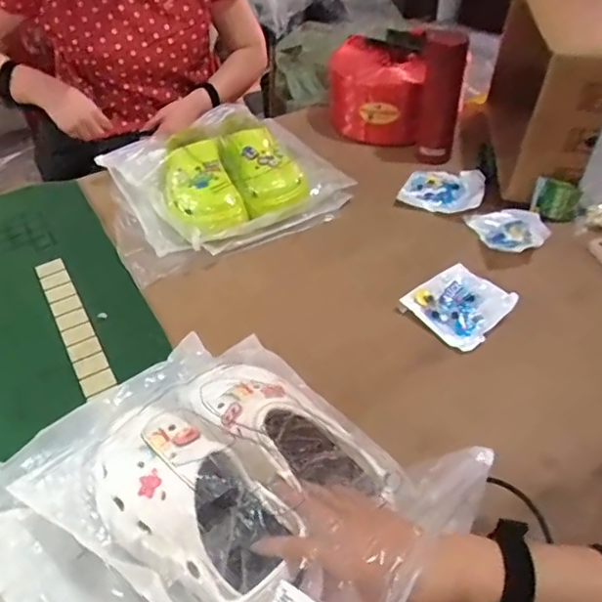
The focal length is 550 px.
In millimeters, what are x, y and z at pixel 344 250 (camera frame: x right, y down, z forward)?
(62, -71, 787)

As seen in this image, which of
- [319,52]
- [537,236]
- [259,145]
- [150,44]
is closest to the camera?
[537,236]

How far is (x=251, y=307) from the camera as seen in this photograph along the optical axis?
882 mm

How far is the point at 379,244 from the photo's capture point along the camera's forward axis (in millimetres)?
788

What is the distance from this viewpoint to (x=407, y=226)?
2.666 ft

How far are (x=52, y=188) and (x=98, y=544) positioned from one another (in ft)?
2.21

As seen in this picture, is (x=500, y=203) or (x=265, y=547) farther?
(x=500, y=203)

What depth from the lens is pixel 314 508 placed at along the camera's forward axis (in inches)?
17.90

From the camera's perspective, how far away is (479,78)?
5.392 ft

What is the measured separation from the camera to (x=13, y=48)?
1.07 metres

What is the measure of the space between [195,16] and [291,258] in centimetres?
52.9

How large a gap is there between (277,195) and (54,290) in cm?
33.9

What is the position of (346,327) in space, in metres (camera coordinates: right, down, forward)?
(0.066, 0.039, 0.805)

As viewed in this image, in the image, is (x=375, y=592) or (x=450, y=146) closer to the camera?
(x=375, y=592)

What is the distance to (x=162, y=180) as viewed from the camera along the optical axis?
865 mm

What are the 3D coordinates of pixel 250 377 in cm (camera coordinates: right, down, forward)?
(-5.2, 7.9, 56.9)

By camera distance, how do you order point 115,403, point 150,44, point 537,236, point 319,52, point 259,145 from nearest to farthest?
point 115,403 < point 537,236 < point 259,145 < point 150,44 < point 319,52

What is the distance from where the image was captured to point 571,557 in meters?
0.40

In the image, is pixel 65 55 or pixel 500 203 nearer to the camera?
pixel 500 203

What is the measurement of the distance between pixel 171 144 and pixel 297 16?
1391mm

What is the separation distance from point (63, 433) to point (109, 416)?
50 millimetres

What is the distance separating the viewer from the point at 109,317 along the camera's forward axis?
731 mm

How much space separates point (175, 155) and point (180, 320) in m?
0.27
